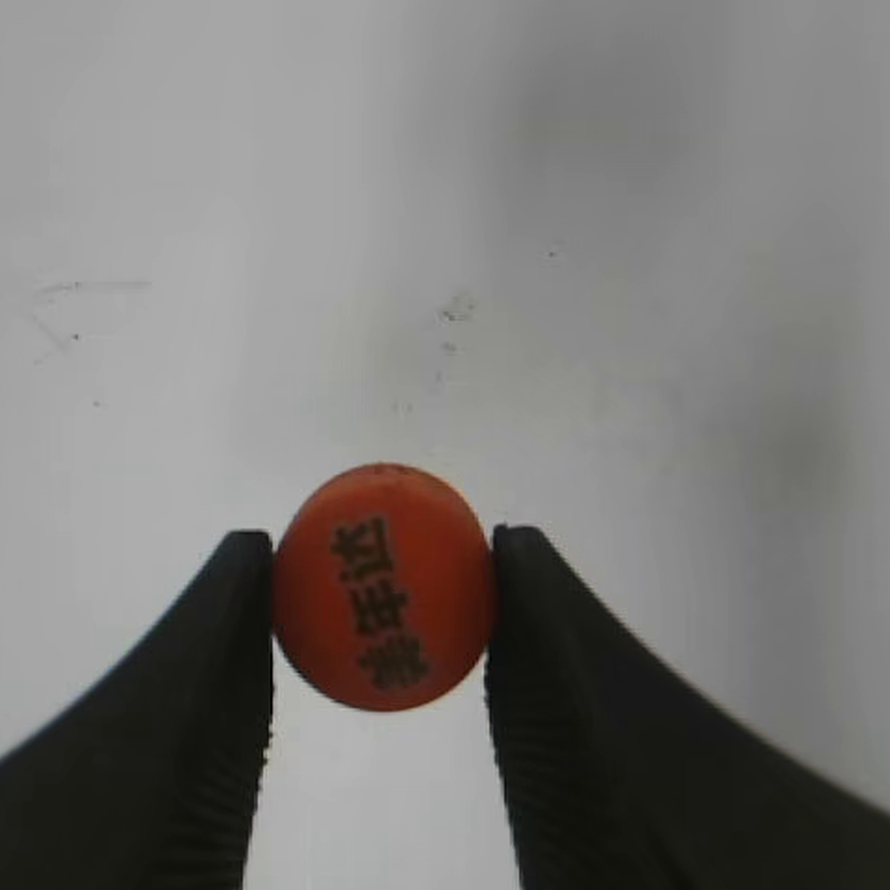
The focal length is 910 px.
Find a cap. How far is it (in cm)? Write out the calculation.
Location: (384, 584)
Edge pixels: (383, 464), (383, 711)
Size in pixels = 711 - 464 = 247 px
True size ≈ 3.1 cm
Depth = focal length × true size / size in pixels = 910 × 3.1 / 247 = 11.4 cm
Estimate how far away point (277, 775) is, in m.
0.228
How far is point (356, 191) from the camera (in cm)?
22.0
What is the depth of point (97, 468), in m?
0.231
